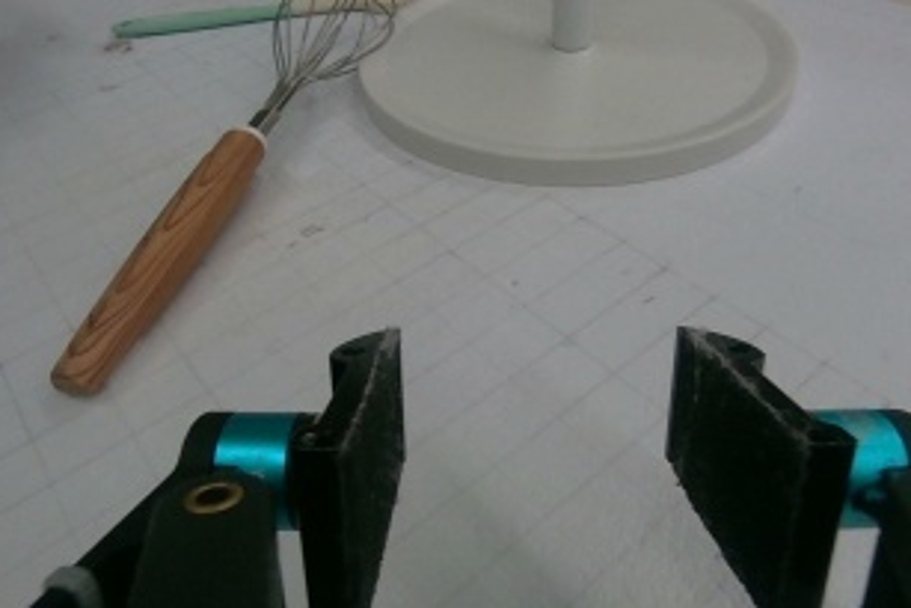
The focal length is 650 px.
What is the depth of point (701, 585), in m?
0.148
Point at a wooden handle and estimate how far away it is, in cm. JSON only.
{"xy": [182, 235], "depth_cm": 22.0}
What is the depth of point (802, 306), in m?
0.205
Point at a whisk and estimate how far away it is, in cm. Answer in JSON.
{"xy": [321, 43], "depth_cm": 36.0}
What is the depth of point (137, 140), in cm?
30.1
